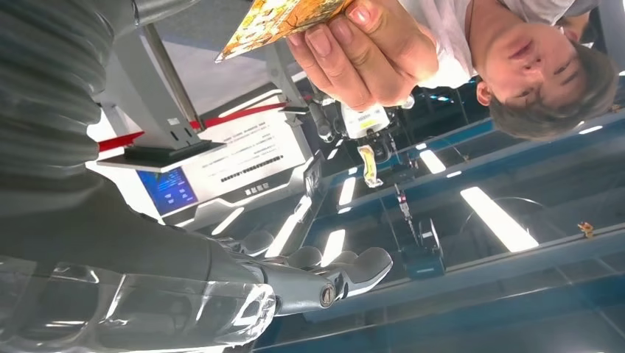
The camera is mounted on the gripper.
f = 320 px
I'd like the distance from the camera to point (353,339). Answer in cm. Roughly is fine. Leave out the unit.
221
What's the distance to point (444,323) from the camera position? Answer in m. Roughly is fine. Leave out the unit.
2.02
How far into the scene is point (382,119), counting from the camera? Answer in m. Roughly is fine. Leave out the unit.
2.06
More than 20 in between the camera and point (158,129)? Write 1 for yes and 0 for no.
1
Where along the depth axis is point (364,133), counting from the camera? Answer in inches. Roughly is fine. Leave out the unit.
85
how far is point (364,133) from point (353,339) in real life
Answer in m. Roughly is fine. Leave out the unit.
1.43
